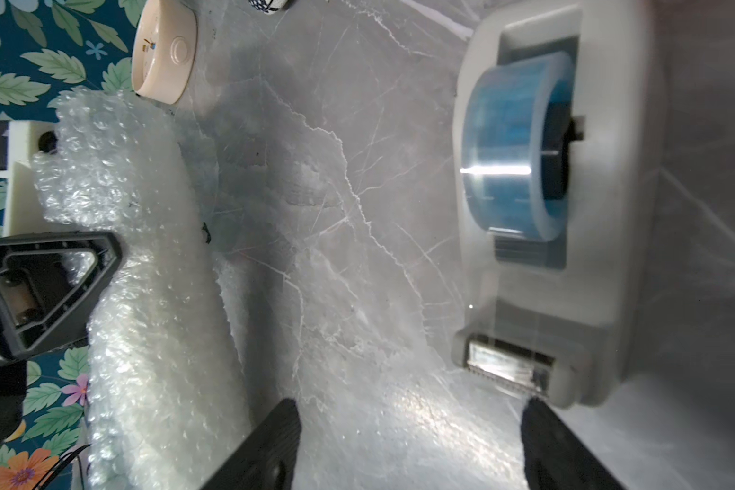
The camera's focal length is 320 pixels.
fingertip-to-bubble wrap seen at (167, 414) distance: 0.160 metres.
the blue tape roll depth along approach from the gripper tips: 0.022 metres.
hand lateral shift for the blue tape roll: Right by 0.028 metres.
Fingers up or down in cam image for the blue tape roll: Up.
